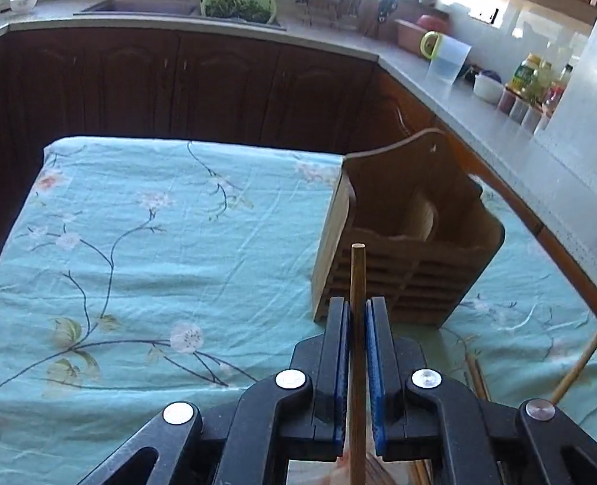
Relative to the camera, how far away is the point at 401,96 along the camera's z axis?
1162 millimetres

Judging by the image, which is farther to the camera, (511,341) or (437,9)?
(437,9)

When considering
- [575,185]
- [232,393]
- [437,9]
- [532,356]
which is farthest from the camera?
[437,9]

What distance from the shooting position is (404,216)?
34.3cm

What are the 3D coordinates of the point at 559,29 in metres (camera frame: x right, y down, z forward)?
(1.000, -0.837, 0.991)

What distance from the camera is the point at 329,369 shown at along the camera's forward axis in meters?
0.089

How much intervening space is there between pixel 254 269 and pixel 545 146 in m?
1.024

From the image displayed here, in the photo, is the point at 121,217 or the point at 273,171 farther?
the point at 273,171

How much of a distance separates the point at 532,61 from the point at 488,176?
796mm

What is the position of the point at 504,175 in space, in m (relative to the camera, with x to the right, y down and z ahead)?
(0.451, -0.144, 0.713)

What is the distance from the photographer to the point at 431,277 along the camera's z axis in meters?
0.339

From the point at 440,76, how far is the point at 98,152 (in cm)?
125.5

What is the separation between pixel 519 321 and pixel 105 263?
0.519 metres

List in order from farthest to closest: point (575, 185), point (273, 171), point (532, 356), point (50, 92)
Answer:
point (50, 92) > point (575, 185) > point (273, 171) > point (532, 356)

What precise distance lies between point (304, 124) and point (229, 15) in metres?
0.582

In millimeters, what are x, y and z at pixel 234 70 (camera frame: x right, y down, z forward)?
(-250, -613, 1224)

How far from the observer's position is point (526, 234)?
60.8 centimetres

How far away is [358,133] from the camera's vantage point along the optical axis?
1.473m

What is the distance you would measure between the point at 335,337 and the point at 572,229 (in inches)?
26.89

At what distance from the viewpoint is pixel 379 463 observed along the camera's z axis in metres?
0.269

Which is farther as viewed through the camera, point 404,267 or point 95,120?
point 95,120

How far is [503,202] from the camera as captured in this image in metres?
0.677

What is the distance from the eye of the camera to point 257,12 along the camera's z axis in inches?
51.78
